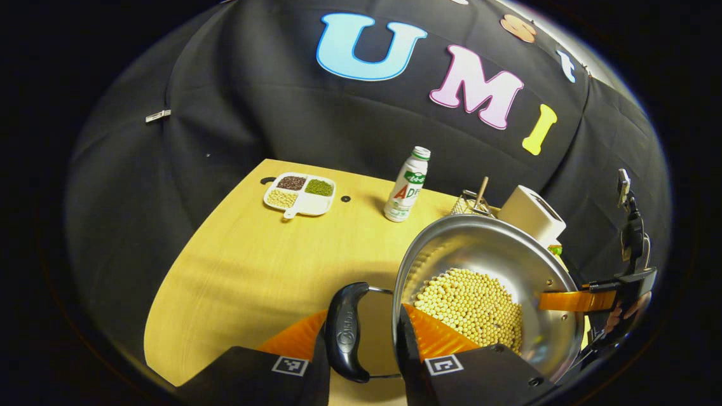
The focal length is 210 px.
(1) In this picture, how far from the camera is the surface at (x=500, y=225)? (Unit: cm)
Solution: 23.2 centimeters
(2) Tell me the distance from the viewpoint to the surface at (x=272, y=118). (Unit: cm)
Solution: 55.9 centimeters
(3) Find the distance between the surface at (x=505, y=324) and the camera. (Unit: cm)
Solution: 17.5 centimeters
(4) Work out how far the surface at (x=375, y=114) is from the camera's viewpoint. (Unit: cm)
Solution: 61.0 centimeters
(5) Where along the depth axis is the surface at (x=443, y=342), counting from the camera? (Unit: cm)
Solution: 7.9 centimeters
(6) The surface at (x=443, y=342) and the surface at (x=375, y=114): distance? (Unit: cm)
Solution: 67.4 centimeters
